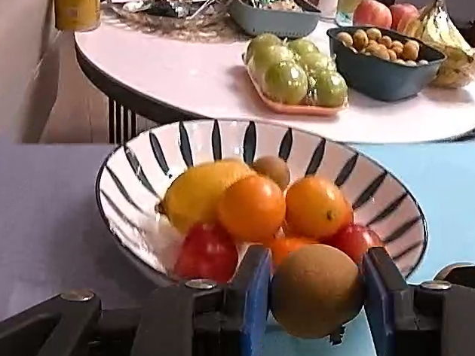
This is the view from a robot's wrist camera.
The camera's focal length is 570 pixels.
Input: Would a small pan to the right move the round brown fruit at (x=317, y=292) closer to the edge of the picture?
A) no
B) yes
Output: A
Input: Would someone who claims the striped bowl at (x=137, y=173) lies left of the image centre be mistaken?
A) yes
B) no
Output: B
